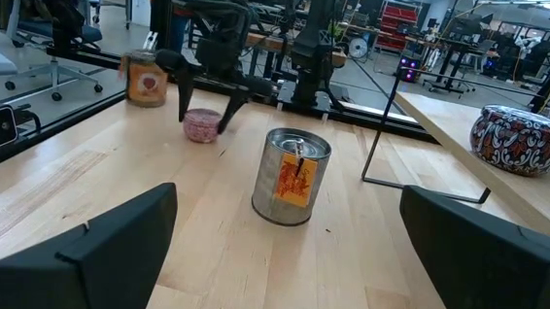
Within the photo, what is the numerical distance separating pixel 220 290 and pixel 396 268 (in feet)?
0.629

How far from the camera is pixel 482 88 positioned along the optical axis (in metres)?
3.429

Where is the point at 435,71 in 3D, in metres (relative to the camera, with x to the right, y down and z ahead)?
(1.775, -0.919, 3.523)

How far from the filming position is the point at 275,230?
354mm

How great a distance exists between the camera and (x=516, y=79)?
3.540 meters

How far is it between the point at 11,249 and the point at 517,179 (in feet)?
1.336

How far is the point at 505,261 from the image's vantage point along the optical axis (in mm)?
69

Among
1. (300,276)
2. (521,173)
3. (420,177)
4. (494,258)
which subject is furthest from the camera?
(420,177)

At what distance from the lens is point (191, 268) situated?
28.1 cm

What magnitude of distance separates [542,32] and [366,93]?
232.4 centimetres

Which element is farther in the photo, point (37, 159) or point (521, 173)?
point (37, 159)

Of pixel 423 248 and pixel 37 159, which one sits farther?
pixel 37 159

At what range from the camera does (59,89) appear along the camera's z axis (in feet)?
8.081

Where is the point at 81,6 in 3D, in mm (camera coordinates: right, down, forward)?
(-472, -361, 735)

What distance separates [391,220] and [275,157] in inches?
7.63

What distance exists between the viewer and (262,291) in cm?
27.8

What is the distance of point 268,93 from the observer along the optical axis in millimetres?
497

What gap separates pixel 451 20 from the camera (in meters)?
3.423

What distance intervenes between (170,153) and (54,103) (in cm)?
234.1

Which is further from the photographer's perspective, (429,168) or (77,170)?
(429,168)

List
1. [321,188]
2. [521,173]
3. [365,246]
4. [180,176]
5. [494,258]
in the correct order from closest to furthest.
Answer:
[494,258], [521,173], [365,246], [180,176], [321,188]

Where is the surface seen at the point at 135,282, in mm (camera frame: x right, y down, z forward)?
(-36, 33, 79)

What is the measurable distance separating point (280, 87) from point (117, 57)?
41.7cm
